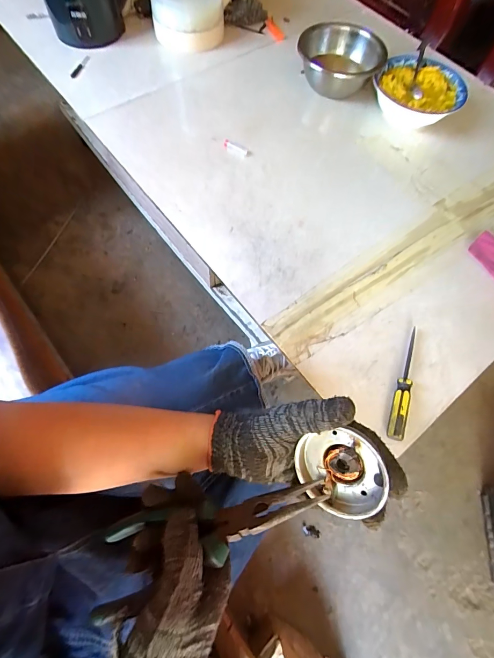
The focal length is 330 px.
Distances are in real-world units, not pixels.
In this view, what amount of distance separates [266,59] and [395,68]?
264 mm

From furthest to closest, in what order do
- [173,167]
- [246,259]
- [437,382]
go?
[173,167]
[246,259]
[437,382]

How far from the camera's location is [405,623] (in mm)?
687

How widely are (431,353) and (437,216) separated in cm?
25.7

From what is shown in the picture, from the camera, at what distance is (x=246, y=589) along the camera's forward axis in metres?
0.711

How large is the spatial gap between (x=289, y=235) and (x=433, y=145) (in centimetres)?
35.6

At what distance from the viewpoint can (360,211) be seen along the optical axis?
57.5 centimetres

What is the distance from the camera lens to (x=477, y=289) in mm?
505

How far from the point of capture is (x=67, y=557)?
0.303 m

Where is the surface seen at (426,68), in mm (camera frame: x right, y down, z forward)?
(346, -502, 627)

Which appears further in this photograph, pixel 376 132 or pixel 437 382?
pixel 376 132

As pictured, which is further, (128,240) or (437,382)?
(128,240)

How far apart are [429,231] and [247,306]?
34.0 centimetres

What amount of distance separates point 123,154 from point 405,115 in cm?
53.8

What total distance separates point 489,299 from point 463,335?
0.080 m

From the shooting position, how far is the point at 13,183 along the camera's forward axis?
1114mm

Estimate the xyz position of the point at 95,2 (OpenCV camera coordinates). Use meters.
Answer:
(-0.320, -0.689, 0.687)

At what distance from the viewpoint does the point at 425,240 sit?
544 mm

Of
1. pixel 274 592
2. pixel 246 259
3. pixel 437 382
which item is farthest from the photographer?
pixel 274 592

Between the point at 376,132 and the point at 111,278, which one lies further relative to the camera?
the point at 111,278

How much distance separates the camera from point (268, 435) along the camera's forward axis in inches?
10.43

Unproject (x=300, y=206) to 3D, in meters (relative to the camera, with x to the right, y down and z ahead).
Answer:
(0.094, -0.215, 0.570)

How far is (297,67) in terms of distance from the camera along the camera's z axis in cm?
65.8
